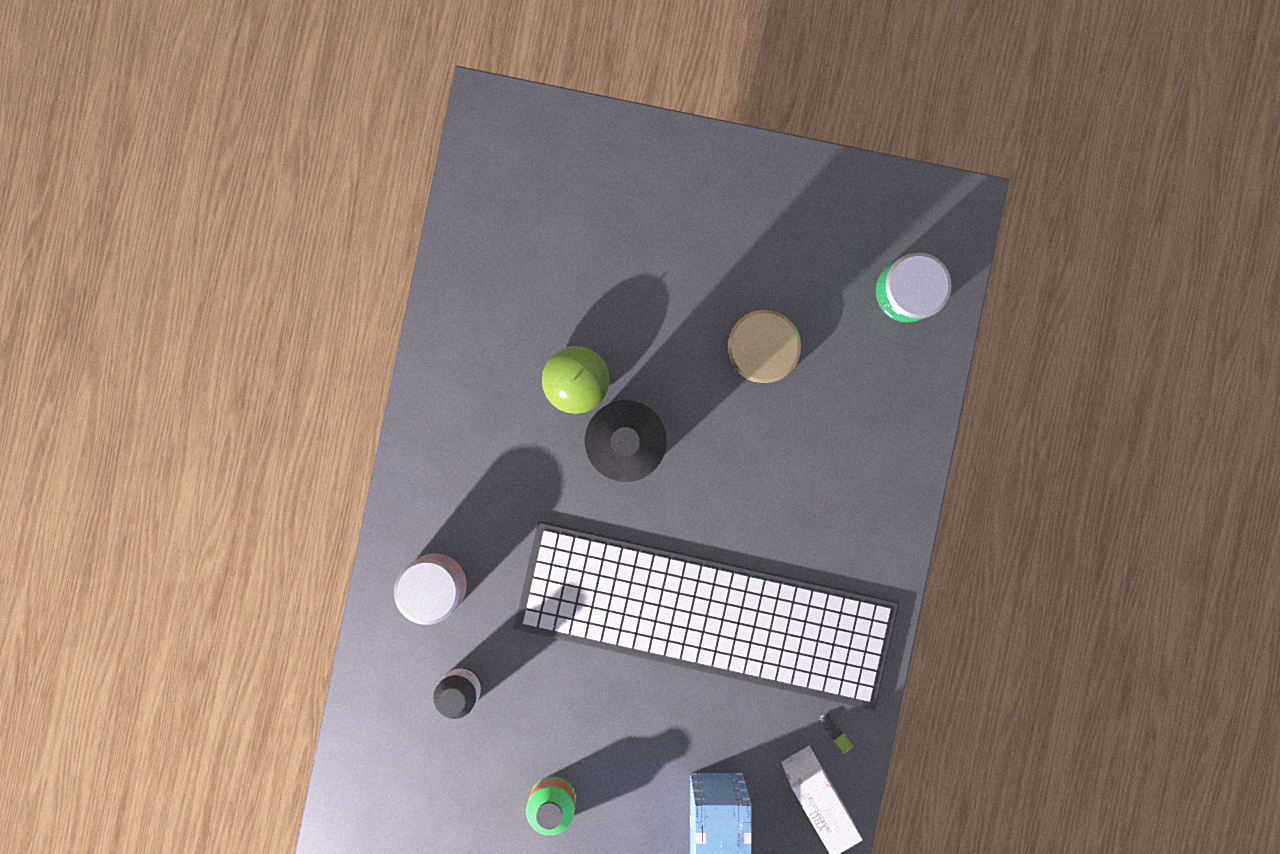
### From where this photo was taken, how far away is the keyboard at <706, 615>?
2.54 m

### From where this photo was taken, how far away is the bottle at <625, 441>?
2.25 m

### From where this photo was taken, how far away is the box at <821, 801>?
2.37 m

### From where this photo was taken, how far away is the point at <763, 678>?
2.54 m

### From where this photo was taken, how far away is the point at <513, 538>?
2.56 m

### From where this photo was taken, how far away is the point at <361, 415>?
3.41 m

